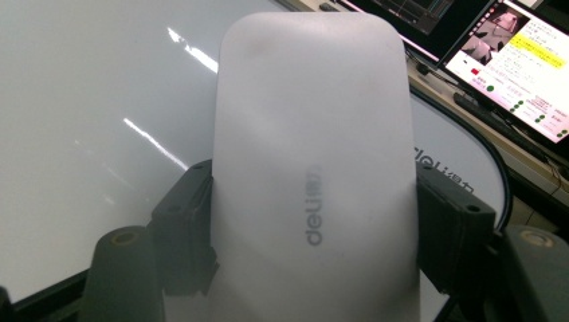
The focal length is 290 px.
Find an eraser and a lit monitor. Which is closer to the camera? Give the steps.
Eraser: pixel (316, 154), depth ≈ 8.3 cm
Lit monitor: pixel (515, 54), depth ≈ 128.9 cm
Depths: 8.3 < 128.9
Closer: eraser
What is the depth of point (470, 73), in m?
1.395
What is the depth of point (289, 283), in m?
0.082
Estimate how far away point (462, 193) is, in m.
0.076
